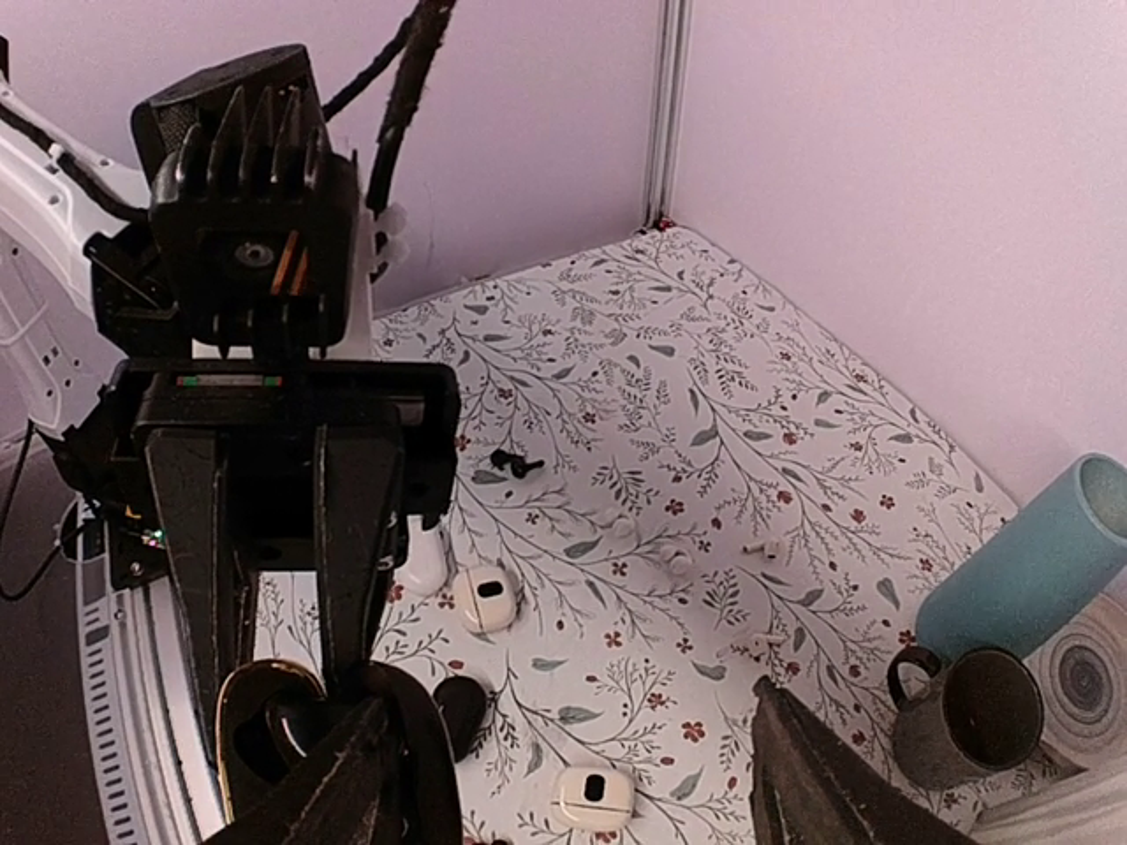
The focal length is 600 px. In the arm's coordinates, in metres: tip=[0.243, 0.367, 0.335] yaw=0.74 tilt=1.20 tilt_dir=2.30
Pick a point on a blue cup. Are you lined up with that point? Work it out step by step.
Blue cup: pixel (1059, 553)
Where the gripper would land if it went straight down: (567, 841)
Error right in the picture ~ 0.298 m
Error up in the picture ~ 0.098 m
Picture right, in the arm's axes = (cos(yaw), sin(yaw)) = (cos(0.74), sin(0.74)) = (0.738, 0.674)
Picture up, in the arm's axes = (-sin(yaw), cos(yaw)) = (-0.674, 0.738)
Move = error right * picture right + error up * picture up = 0.298 * (0.738, 0.674) + 0.098 * (-0.674, 0.738) = (0.154, 0.273) m
Goal = tip + move = (0.243, 0.367) + (0.154, 0.273) = (0.397, 0.640) m
Distance to move = sqrt(0.154**2 + 0.273**2) = 0.313 m
Lined up (within 0.02 m)? 0.313 >= 0.02, so no
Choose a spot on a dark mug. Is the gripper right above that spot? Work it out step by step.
Dark mug: pixel (976, 722)
Where the gripper would land if it went straight down: (567, 841)
Error right in the picture ~ 0.314 m
Error up in the picture ~ 0.038 m
Picture right, in the arm's axes = (cos(yaw), sin(yaw)) = (cos(0.74), sin(0.74)) = (0.738, 0.674)
Picture up, in the arm's axes = (-sin(yaw), cos(yaw)) = (-0.674, 0.738)
Move = error right * picture right + error up * picture up = 0.314 * (0.738, 0.674) + 0.038 * (-0.674, 0.738) = (0.206, 0.240) m
Goal = tip + move = (0.243, 0.367) + (0.206, 0.240) = (0.449, 0.607) m
Distance to move = sqrt(0.206**2 + 0.240**2) = 0.316 m
Lined up (within 0.02 m)? 0.316 >= 0.02, so no
